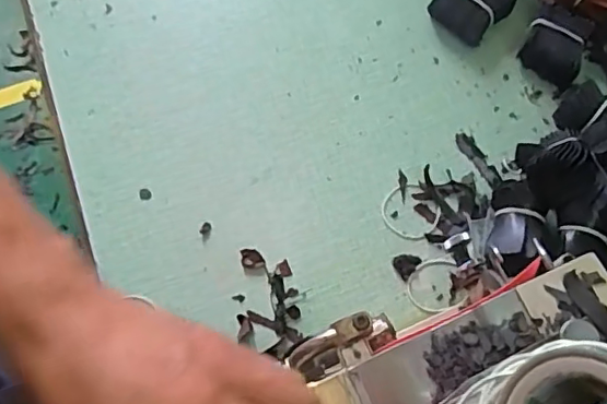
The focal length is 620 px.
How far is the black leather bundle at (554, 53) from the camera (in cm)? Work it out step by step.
Edge pixels: (572, 14), (540, 79)
Physical size ≈ 7.1 cm
Size in pixels = √((572 - 540)² + (79 - 14)²) = 72 px
Depth = focal length × physical size / size in pixels = 620 × 7.1 / 72 = 61.1 cm
